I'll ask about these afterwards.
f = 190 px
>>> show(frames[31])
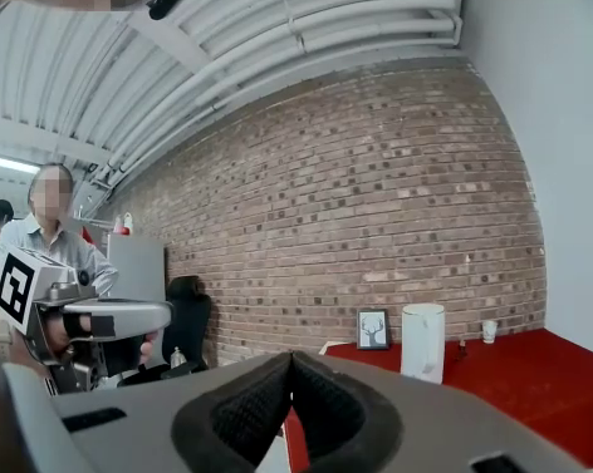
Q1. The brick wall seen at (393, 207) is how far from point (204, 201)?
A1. Around 132.8 centimeters.

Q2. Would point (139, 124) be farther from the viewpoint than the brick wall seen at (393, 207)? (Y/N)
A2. Y

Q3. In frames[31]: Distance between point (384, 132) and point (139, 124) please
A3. Approximately 203.5 centimeters.

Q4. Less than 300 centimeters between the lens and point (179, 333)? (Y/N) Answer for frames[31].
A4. Y

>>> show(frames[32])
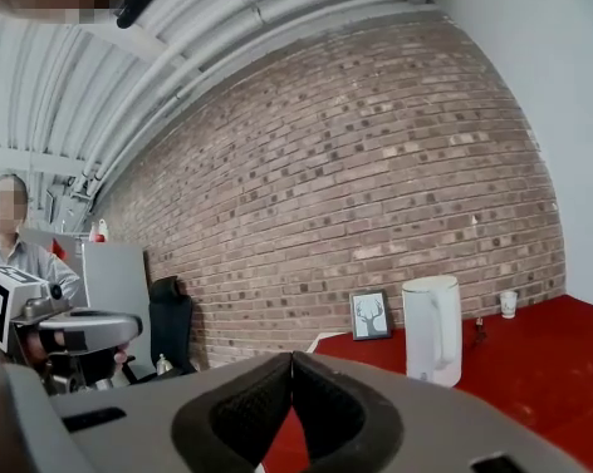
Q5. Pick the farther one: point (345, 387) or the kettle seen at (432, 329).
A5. The more distant is the kettle seen at (432, 329).

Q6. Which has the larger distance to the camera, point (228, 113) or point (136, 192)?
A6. Farther: point (136, 192)

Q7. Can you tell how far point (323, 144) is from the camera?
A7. Estimated at 88.5 centimeters.

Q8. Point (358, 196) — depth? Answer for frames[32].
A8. Looks like 81.4 centimeters.

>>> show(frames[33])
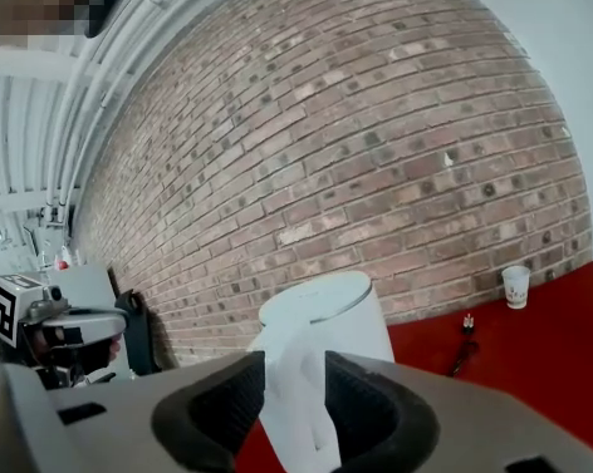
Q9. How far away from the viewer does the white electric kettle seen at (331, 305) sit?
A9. I'd estimate 15.3 centimeters.

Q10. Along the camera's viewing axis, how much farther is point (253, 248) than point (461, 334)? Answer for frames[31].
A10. by 49.7 centimeters

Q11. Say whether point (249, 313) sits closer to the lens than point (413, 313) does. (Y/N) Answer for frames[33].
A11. N

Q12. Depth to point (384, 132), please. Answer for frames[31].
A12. About 99.0 centimeters.

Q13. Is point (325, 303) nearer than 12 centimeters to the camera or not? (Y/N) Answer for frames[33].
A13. N

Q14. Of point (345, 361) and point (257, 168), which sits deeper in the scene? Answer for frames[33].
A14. The more distant is point (257, 168).

